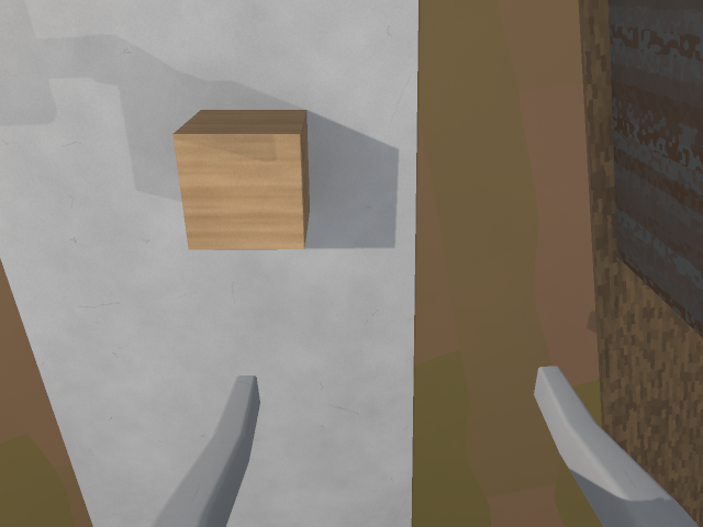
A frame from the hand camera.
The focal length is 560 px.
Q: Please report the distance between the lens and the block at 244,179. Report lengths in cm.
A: Roughly 23.4 cm
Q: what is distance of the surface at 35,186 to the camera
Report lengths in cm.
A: Roughly 28.7 cm
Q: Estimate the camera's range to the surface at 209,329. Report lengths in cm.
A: Roughly 32.7 cm
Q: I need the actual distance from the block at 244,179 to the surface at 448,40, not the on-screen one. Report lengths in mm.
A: Roughly 117 mm
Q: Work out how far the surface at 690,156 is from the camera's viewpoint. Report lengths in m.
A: Roughly 0.826 m
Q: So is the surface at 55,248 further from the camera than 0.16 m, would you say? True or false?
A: True
